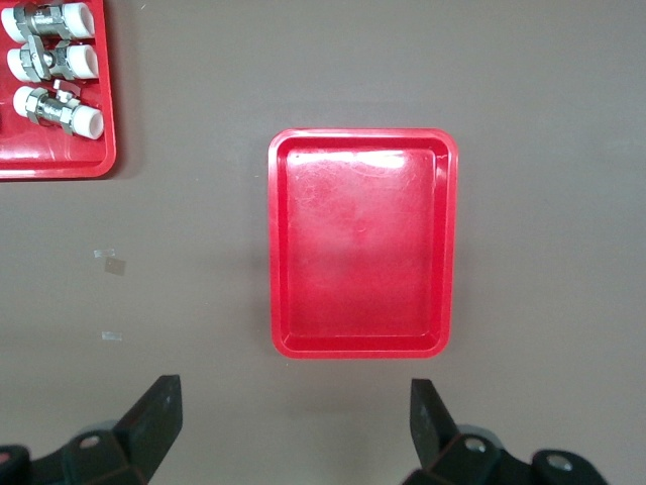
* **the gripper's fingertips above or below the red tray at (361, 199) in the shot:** below
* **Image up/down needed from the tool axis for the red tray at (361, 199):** up
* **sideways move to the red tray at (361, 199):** 68 mm to the right
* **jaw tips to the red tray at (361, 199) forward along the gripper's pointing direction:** 421 mm
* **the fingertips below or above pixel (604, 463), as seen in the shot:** above
